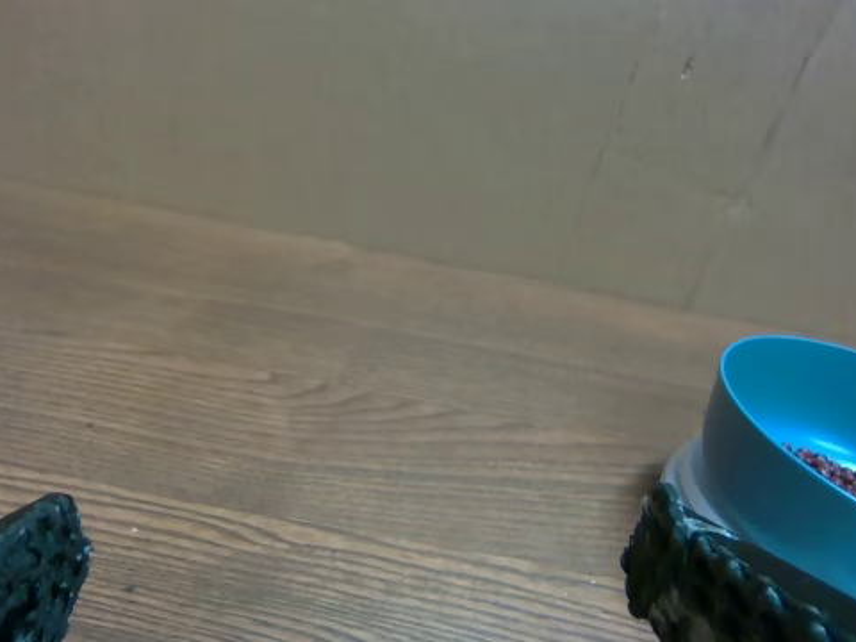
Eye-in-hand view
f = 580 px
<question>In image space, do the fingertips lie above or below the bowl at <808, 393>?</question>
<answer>below</answer>
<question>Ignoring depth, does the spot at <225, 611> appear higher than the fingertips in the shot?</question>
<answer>no</answer>
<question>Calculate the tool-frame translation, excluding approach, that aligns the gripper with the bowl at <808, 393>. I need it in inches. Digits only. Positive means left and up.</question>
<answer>[-10.7, -4.8]</answer>
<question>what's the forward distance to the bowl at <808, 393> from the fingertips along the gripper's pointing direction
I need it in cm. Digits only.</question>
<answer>22.8</answer>
